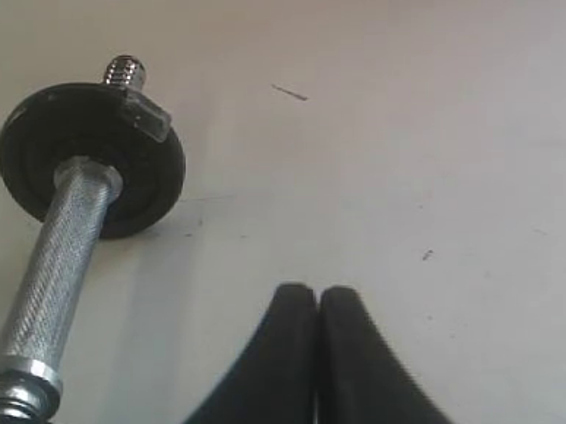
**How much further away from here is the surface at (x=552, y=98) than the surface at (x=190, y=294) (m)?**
0.070 meters

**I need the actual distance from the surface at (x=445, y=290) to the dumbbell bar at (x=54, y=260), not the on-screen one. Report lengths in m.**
0.185 meters

